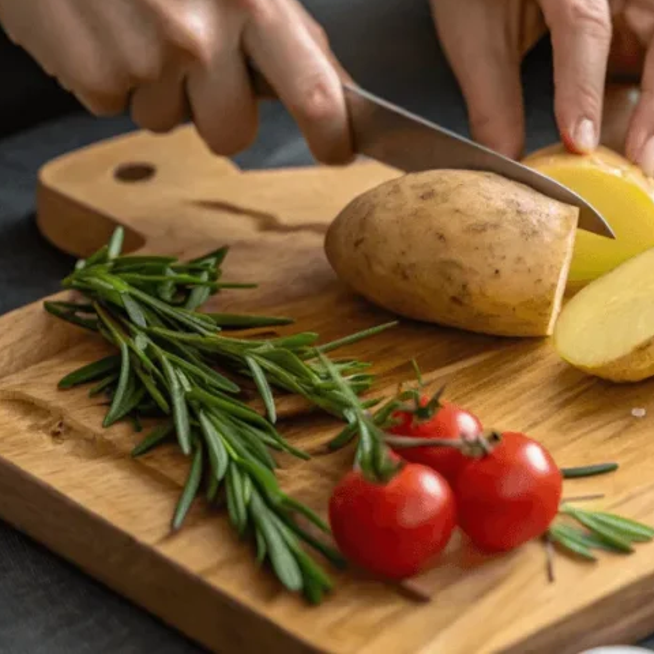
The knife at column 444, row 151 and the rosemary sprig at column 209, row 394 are 14.2cm apart.
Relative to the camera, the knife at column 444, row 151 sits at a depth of 88.9cm.
